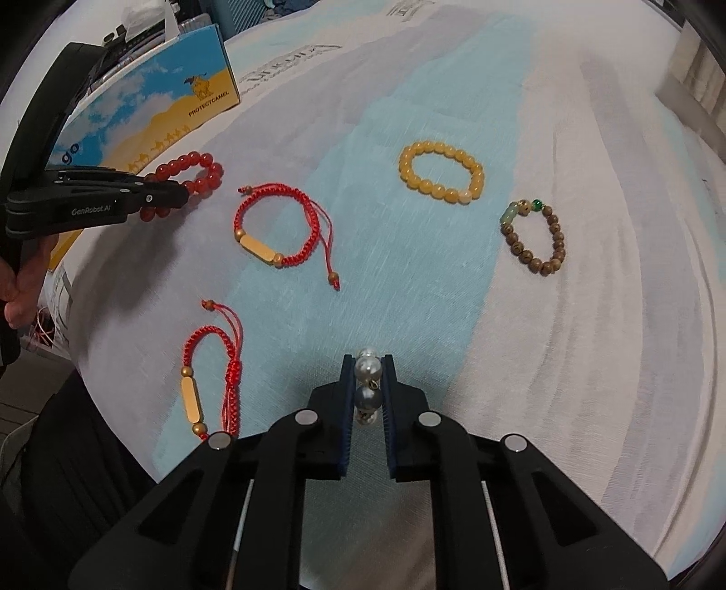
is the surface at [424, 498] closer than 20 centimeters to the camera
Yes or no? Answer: yes
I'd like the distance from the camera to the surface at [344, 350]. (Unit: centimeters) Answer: approx. 14.7 centimeters
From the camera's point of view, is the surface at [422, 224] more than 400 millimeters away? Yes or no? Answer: no
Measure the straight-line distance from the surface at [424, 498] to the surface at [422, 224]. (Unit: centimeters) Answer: approx. 16.3 centimeters
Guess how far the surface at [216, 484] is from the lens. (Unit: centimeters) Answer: approx. 4.5 centimeters
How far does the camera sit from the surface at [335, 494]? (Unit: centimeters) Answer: approx. 11.7 centimeters
